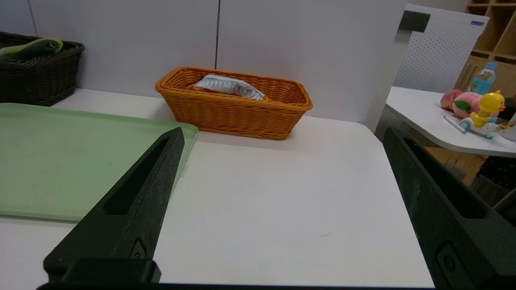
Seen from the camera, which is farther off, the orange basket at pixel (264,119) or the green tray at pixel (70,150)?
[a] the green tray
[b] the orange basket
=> [b]
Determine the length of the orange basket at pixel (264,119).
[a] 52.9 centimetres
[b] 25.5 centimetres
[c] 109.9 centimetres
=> [b]
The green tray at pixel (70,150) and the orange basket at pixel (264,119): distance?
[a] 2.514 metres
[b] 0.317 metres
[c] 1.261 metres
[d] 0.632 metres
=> [b]
